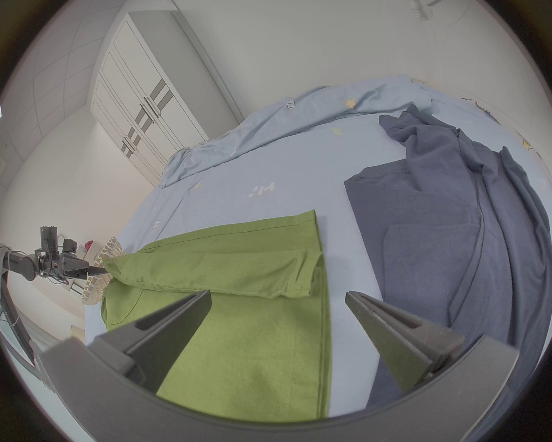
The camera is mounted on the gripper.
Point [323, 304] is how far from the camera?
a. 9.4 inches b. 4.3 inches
b. 4.3 inches
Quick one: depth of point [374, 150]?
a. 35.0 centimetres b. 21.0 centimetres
b. 21.0 centimetres
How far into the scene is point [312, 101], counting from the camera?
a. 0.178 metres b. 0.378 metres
b. 0.378 metres
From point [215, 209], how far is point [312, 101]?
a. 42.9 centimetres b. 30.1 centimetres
a. 42.9 centimetres
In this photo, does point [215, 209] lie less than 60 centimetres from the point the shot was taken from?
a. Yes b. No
a. Yes
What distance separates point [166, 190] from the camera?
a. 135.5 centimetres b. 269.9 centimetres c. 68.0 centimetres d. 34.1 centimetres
c. 68.0 centimetres
